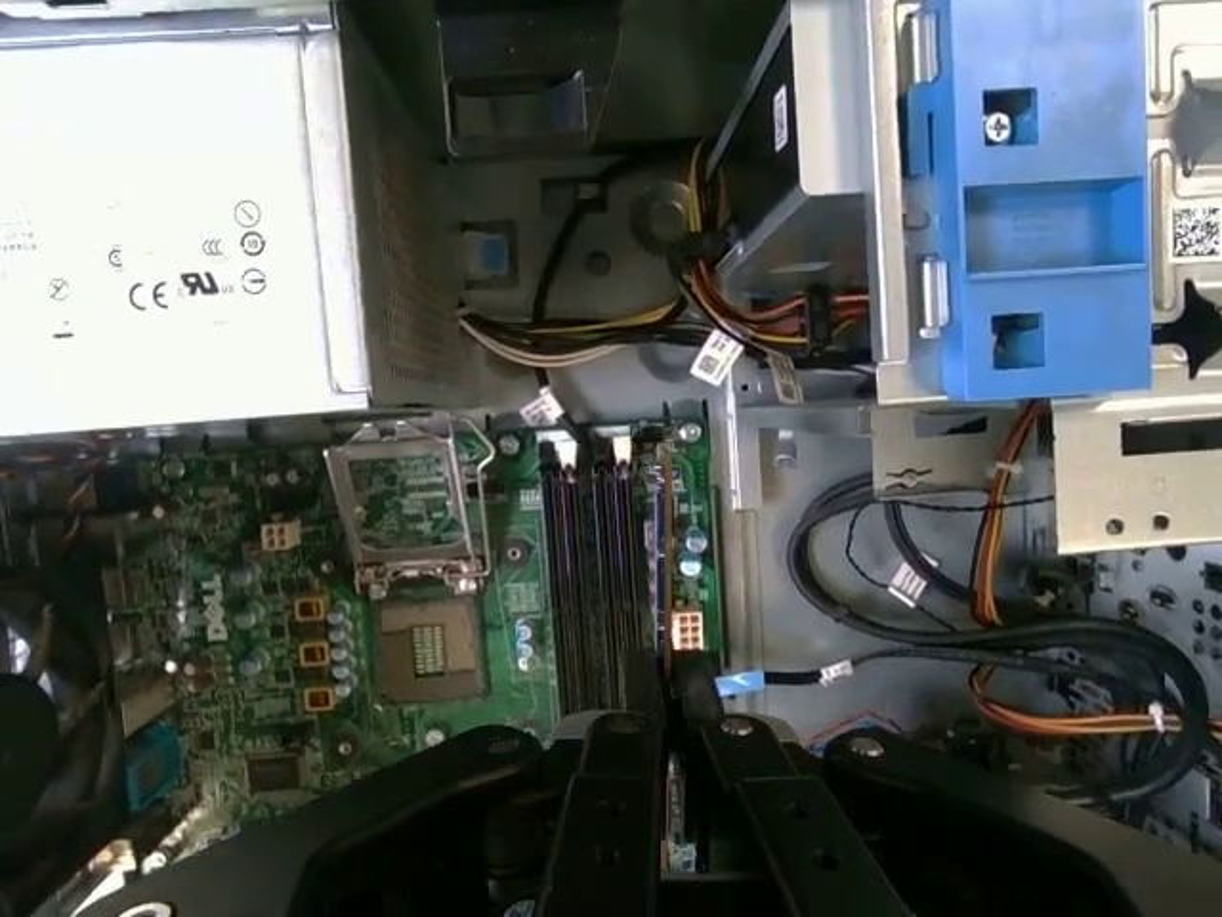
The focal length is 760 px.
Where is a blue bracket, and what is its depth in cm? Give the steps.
Pixel: (1030, 193)
Endpoints: (935, 201), (1147, 196)
Span in the image = √((1147 - 935)² + (201 - 196)²) = 212 px
True span ≈ 4.1 cm
Depth = focal length · true span / span in the image = 760 · 4.1 / 212 = 14.7 cm
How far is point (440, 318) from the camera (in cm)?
24.3
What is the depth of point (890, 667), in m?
0.32
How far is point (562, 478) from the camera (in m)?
0.29
